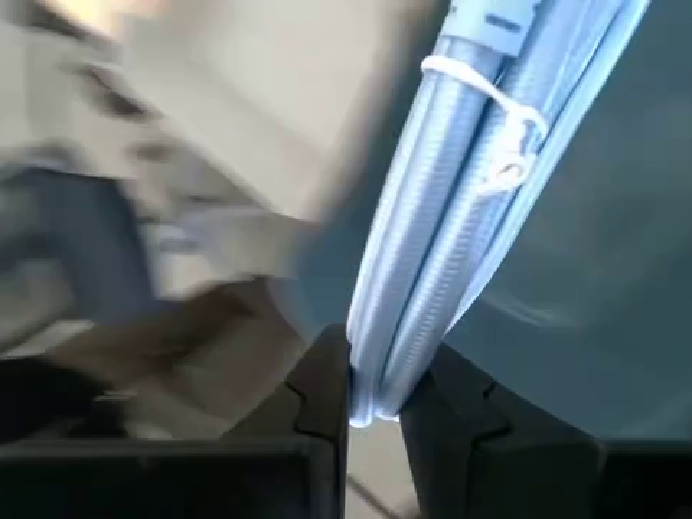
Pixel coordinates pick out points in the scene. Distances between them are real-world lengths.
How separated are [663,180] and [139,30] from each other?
0.385 meters

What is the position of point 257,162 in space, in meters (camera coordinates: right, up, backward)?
(-0.066, 0.072, -0.342)

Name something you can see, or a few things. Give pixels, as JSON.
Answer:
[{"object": "cable", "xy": [451, 216]}, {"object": "white tie", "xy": [482, 107]}]

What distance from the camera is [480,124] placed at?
2.64 inches

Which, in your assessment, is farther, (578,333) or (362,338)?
(578,333)

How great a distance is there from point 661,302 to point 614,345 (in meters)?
0.038

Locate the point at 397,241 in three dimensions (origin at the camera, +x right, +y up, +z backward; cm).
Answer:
(0.8, 0.3, -7.3)

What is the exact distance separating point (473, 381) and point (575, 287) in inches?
9.91

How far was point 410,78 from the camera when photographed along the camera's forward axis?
0.906 feet

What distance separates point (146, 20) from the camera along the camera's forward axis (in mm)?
368

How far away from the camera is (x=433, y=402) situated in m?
0.075

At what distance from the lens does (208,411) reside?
2.417 feet

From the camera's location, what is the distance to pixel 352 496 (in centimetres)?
200.8

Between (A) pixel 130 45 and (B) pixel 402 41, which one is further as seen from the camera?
(A) pixel 130 45

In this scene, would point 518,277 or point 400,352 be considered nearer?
point 400,352

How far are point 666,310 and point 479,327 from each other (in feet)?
0.359

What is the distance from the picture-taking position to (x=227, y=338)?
85.6cm

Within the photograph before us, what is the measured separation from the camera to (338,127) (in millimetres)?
333
